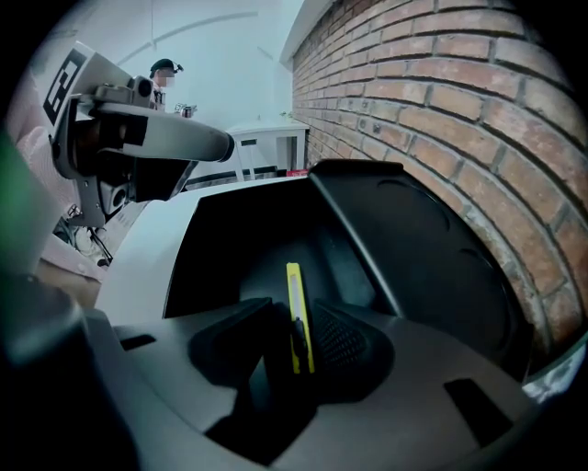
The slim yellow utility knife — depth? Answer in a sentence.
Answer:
The camera's distance to the slim yellow utility knife comes out to 118 millimeters.
